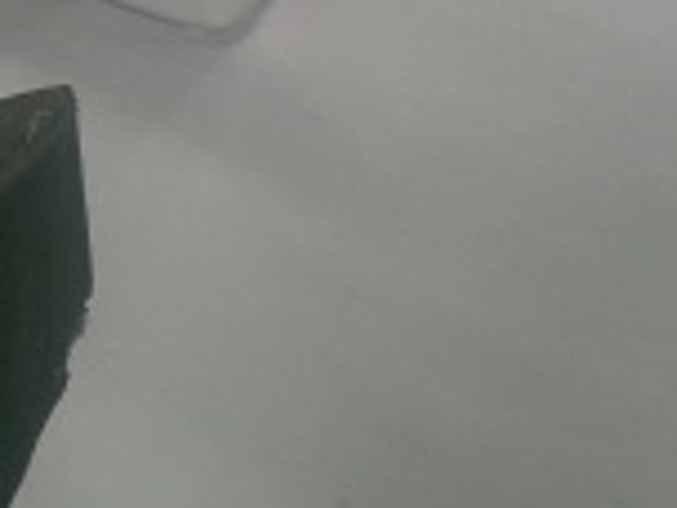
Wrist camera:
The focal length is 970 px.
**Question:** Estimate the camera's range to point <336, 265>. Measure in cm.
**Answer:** Roughly 17.3 centimetres from the viewpoint.

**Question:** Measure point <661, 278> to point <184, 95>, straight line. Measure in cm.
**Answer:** Looks like 9.7 centimetres.

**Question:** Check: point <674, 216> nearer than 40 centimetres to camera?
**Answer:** Yep.

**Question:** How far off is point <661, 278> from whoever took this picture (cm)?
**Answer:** I'd estimate 16.9 centimetres.

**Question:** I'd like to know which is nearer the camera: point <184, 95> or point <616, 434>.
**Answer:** Point <616, 434> is closer.

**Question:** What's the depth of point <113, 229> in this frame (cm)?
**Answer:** 18.0 centimetres, roughly.

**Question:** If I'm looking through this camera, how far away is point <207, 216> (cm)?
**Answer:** I'd say 18.0 centimetres.

